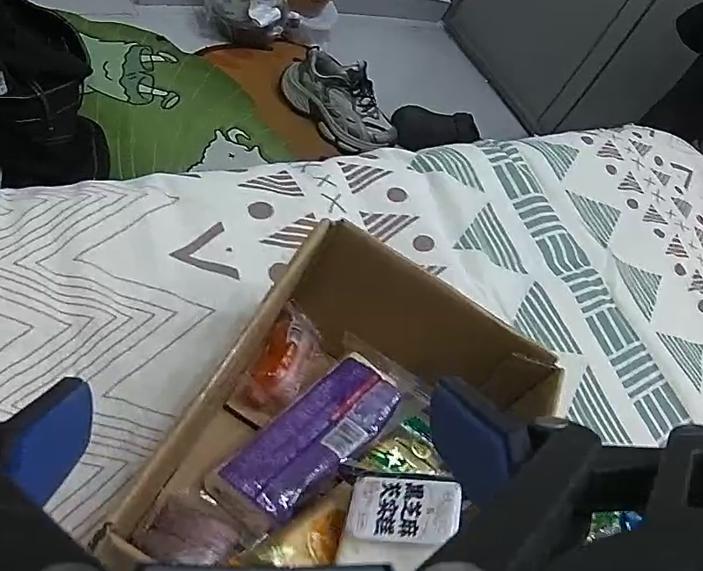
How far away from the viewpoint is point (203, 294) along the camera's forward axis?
15.21 inches

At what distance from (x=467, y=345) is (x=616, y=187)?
0.412m

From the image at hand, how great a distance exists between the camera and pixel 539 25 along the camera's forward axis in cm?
156.0

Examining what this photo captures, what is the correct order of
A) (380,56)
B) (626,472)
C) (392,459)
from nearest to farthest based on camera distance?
(626,472), (392,459), (380,56)

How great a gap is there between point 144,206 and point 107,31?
3.172 feet

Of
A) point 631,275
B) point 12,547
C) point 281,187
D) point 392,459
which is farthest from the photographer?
point 631,275

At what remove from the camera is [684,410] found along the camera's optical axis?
0.516 metres

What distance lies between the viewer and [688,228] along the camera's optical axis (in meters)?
0.698

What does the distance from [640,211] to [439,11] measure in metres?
1.296

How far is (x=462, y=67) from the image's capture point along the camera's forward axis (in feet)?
5.569

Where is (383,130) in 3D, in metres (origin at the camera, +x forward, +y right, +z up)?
(1.229, 0.064, 0.293)

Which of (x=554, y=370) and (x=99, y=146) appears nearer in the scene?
(x=554, y=370)

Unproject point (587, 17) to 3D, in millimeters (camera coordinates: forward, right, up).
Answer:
(1441, 597, 638)

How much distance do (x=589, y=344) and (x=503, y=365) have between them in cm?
19.3

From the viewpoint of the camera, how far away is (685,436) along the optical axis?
0.308 feet

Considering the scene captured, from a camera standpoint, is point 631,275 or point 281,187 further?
point 631,275

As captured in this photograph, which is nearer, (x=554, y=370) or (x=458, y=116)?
(x=554, y=370)

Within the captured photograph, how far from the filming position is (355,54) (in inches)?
59.47

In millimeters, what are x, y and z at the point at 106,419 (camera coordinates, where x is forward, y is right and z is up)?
(317, -125, -71)

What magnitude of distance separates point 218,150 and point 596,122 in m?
0.936

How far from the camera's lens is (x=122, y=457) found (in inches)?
12.16

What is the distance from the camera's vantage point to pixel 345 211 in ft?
1.565

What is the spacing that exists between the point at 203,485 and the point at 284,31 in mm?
1223
